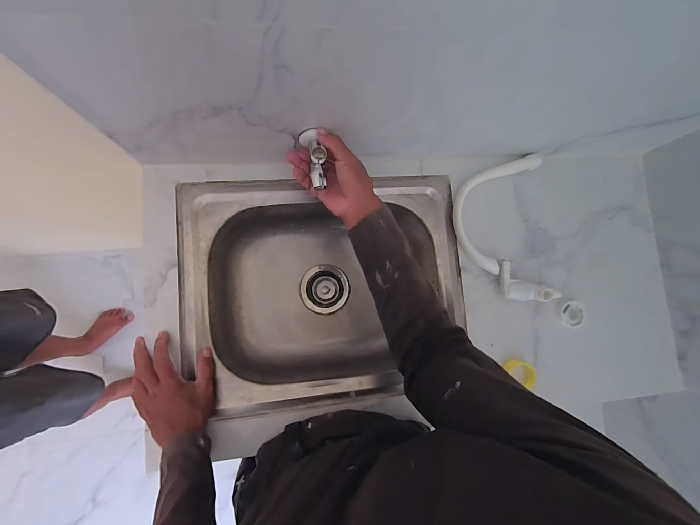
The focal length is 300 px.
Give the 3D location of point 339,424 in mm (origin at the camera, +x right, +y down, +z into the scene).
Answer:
(-15, 241, 442)

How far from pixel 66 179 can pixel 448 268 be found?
169.8 centimetres

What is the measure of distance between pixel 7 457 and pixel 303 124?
75.58 inches

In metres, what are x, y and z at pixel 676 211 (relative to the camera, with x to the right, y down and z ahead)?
(0.892, -0.140, 0.814)

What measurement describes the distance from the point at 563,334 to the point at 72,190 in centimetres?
198.8

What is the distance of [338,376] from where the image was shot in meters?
0.56

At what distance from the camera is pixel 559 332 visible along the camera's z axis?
0.86 metres

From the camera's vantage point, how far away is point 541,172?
590 mm

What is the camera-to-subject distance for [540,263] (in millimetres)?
604

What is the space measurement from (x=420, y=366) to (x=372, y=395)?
181mm

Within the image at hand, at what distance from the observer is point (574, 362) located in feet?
2.78

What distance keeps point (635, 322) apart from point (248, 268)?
2.936 feet

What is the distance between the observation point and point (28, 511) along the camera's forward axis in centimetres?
129.3

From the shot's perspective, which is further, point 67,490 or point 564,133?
point 67,490

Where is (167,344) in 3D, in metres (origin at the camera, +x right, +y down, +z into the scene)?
(-0.288, 0.130, 0.469)

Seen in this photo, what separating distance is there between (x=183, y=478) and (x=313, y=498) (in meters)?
0.22

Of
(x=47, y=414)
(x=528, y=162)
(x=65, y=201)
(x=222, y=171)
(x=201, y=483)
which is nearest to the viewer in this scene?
(x=201, y=483)

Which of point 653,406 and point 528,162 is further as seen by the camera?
point 653,406

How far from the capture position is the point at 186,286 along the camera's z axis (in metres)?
0.52

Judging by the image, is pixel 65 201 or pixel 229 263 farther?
pixel 65 201

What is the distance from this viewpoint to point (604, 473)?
0.20 metres

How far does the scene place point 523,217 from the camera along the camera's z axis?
603mm

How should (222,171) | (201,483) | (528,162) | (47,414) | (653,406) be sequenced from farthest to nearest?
1. (47,414)
2. (653,406)
3. (528,162)
4. (222,171)
5. (201,483)
